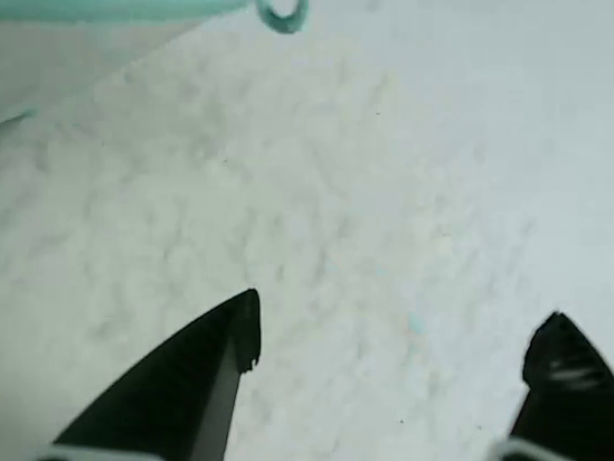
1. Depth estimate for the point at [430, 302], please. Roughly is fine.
0.32 meters.
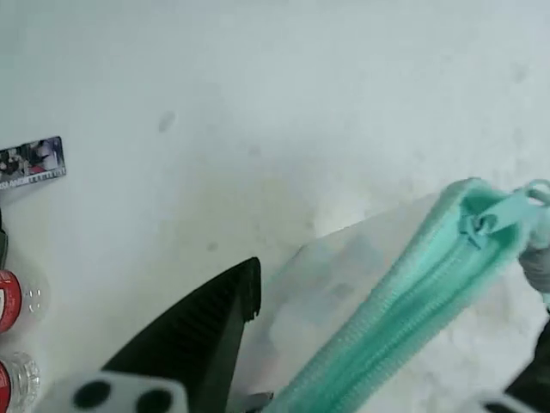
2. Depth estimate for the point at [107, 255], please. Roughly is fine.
0.40 meters.
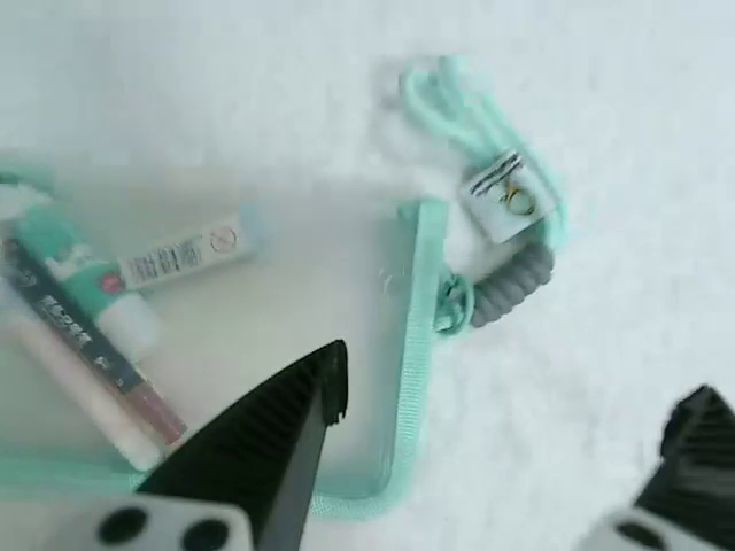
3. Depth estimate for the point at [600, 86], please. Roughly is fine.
0.22 meters.
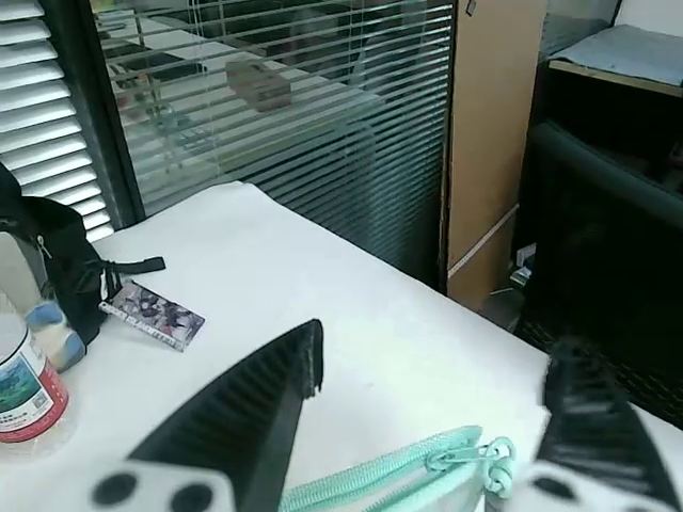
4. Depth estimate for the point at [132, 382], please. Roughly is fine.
0.50 meters.
